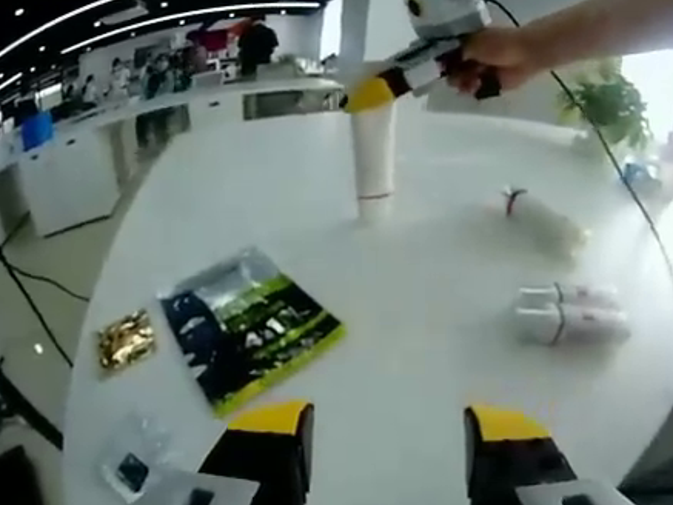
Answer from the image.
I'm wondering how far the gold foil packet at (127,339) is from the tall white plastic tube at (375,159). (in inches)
12 inches.
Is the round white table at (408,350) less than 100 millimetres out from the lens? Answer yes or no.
No.
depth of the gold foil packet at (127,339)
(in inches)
9 inches.
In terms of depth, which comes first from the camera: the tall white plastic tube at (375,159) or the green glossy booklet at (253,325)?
The green glossy booklet.
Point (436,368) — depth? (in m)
0.21 metres.
